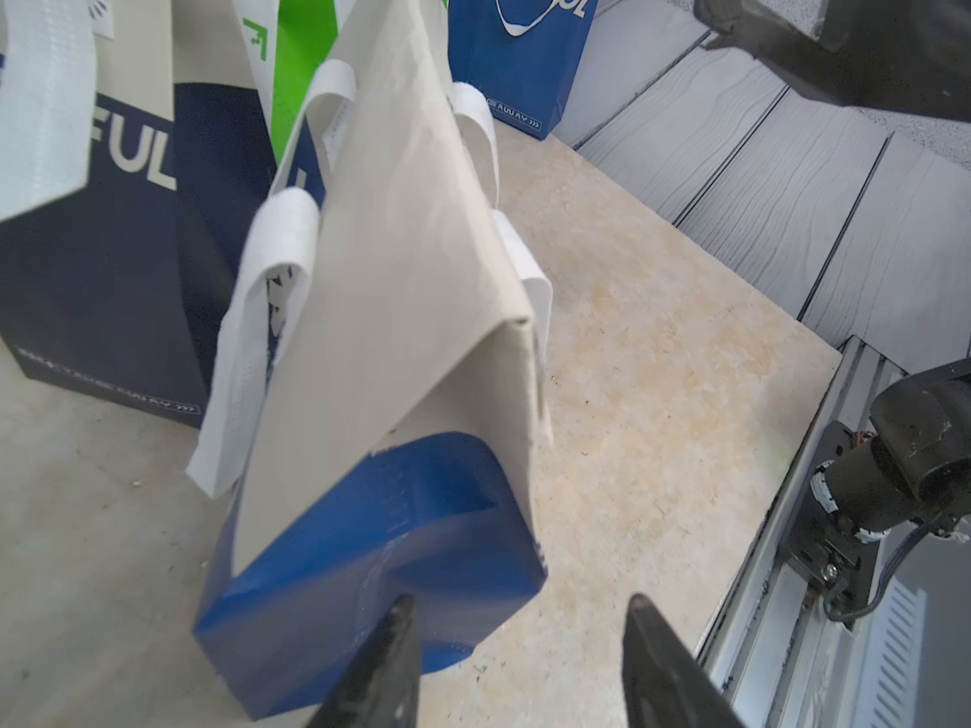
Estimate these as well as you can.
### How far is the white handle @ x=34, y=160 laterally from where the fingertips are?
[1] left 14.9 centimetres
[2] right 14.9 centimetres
1

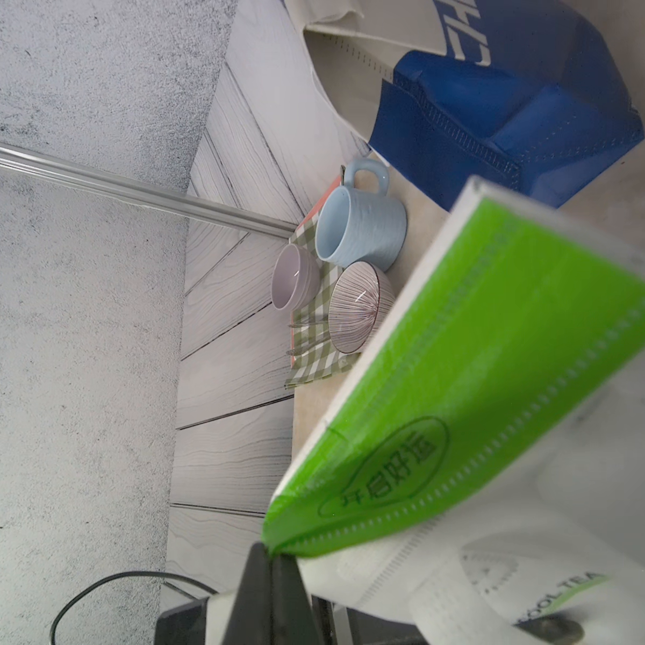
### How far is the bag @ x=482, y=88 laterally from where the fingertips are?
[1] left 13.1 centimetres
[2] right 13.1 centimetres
2

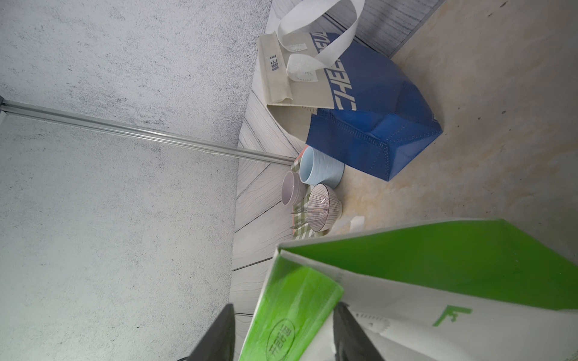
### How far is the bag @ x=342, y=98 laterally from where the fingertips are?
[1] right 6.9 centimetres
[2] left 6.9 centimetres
1

